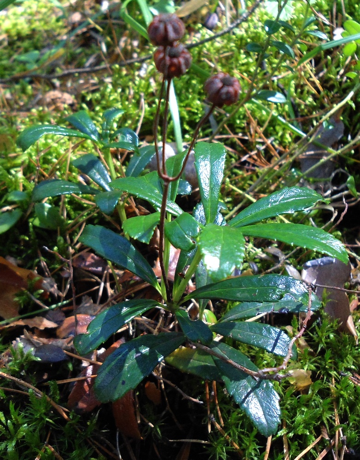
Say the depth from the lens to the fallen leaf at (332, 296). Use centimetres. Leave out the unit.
14.4
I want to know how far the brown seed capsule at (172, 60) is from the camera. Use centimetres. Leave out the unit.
9.9
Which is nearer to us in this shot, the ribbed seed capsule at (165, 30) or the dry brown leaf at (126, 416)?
ribbed seed capsule
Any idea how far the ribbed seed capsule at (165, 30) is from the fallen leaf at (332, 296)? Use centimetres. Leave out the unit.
8.6
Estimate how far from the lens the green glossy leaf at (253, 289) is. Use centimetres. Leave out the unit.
11.4
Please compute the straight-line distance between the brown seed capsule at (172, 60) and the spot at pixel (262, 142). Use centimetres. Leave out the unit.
9.2
